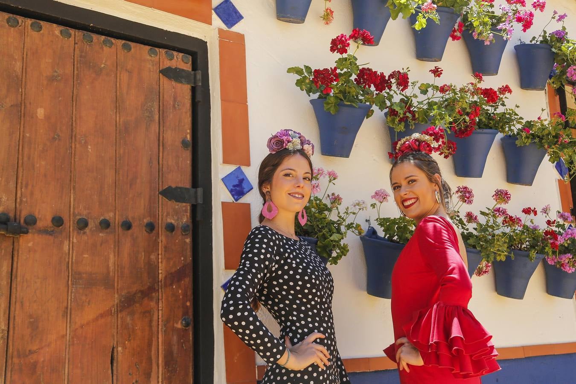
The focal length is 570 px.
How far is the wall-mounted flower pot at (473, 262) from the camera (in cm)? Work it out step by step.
Edge pixels: (468, 247), (471, 277)
True span ≈ 18.5 cm
Apparent span = sqrt((471 - 468)^2 + (277 - 247)^2) = 30 px
Depth = focal length * true span / apparent span = 570 * 18.5 / 30 = 351.5 cm
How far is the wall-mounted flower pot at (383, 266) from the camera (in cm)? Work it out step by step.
Edge pixels: (372, 226), (372, 296)
True span ≈ 37.6 cm
Apparent span = 296 - 226 = 70 px
Depth = focal length * true span / apparent span = 570 * 37.6 / 70 = 306.2 cm
